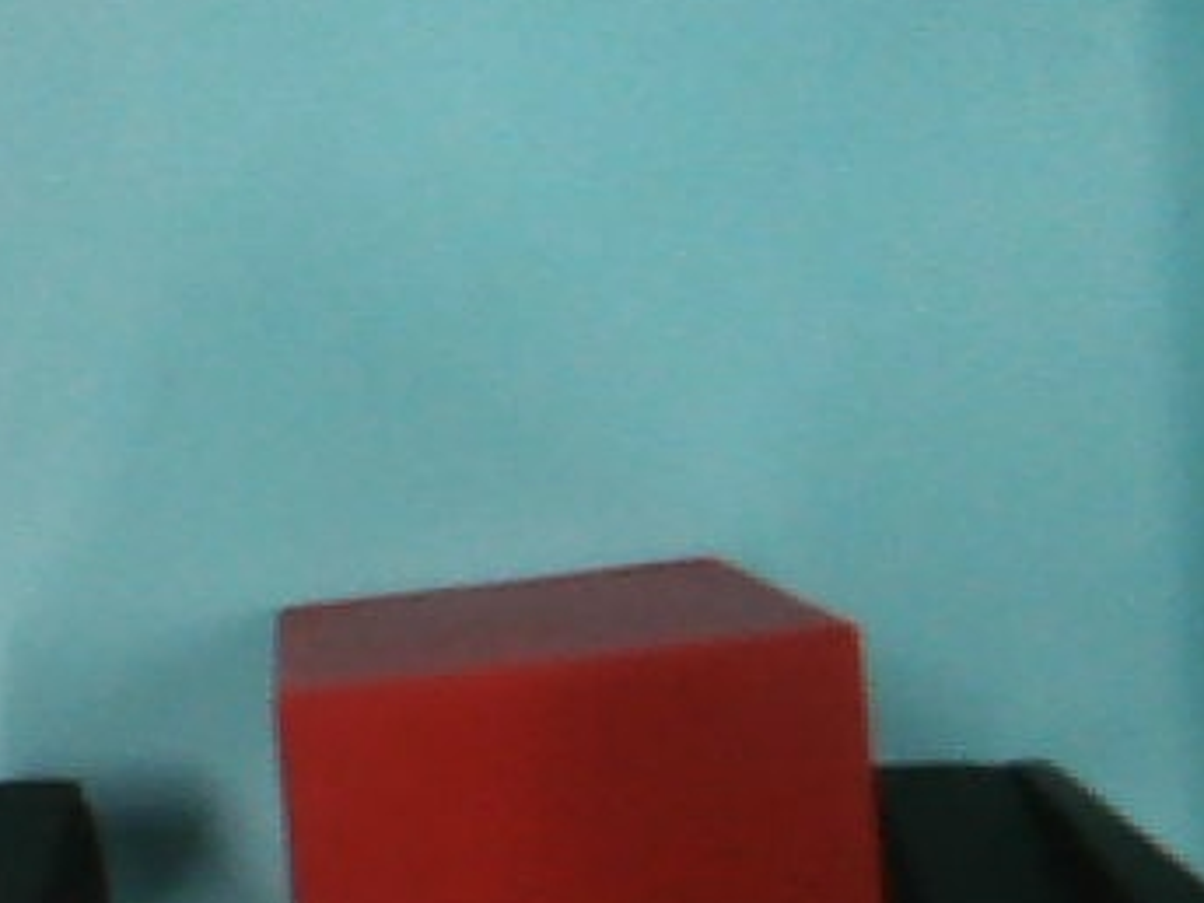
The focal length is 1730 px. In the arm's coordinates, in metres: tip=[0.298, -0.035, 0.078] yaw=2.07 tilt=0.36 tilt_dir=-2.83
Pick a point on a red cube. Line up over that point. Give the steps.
Red cube: pixel (582, 796)
Where the gripper would land: (465, 851)
Offset right in the image ~ 0.006 m
Offset up in the image ~ 0.008 m
Image right, in the arm's axes = (cos(yaw), sin(yaw)) = (cos(2.07), sin(2.07)) = (-0.479, 0.878)
Image up, in the arm's axes = (-sin(yaw), cos(yaw)) = (-0.878, -0.479)
Move = offset right * image right + offset up * image up = 0.006 * (-0.479, 0.878) + 0.008 * (-0.878, -0.479) = (-0.010, 0.001) m
Target = tip + move = (0.298, -0.035) + (-0.010, 0.001) = (0.288, -0.034) m
Distance to move = sqrt((-0.010)**2 + 0.001**2) = 0.010 m
Already lined up (within 0.02 m)? 0.010 < 0.02, so yes
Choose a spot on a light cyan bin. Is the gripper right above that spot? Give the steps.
Light cyan bin: pixel (68, 155)
Where the gripper would land: (465, 851)
Offset right in the image ~ -0.031 m
Offset up in the image ~ 0.050 m
Image right, in the arm's axes = (cos(yaw), sin(yaw)) = (cos(2.07), sin(2.07)) = (-0.479, 0.878)
Image up, in the arm's axes = (-sin(yaw), cos(yaw)) = (-0.878, -0.479)
Move = offset right * image right + offset up * image up = -0.031 * (-0.479, 0.878) + 0.050 * (-0.878, -0.479) = (-0.029, -0.051) m
Target = tip + move = (0.298, -0.035) + (-0.029, -0.051) = (0.269, -0.086) m
Distance to move = sqrt((-0.029)**2 + (-0.051)**2) = 0.059 m
Lined up (within 0.02 m)? 0.059 >= 0.02, so no
